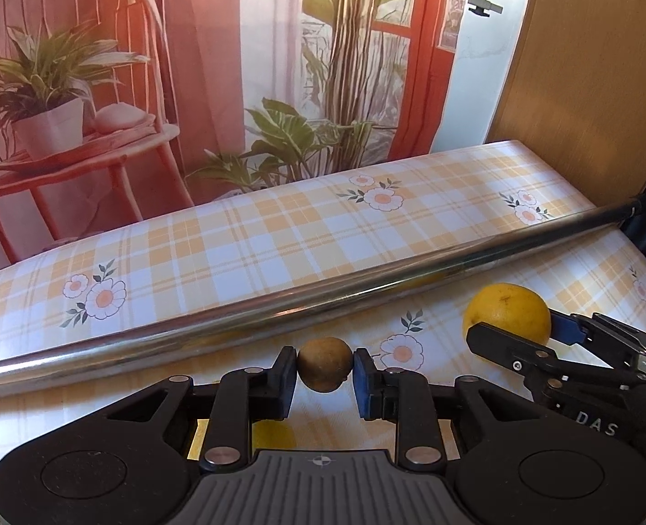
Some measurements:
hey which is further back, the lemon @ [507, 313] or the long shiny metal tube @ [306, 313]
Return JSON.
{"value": "long shiny metal tube"}

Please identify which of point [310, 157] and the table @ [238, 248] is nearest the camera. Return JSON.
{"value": "table @ [238, 248]"}

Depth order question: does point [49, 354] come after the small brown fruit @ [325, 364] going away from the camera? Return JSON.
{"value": true}

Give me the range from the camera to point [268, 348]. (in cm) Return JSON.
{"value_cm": 22}

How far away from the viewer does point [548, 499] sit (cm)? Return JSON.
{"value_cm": 4}

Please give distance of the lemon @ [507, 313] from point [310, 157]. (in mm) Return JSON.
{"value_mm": 509}

